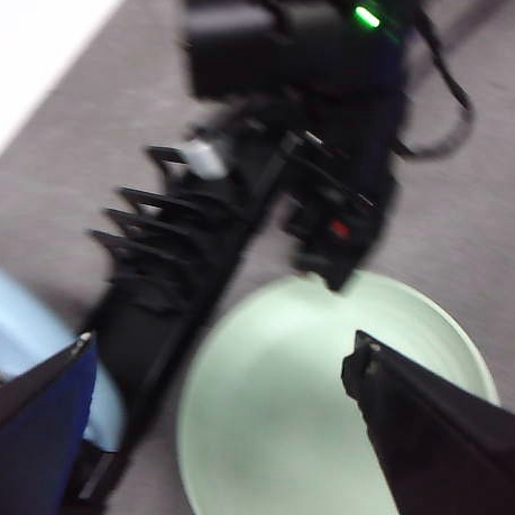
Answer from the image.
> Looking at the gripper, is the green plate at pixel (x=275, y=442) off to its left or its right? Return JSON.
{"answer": "right"}
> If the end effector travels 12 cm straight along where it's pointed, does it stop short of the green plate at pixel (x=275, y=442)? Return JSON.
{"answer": true}
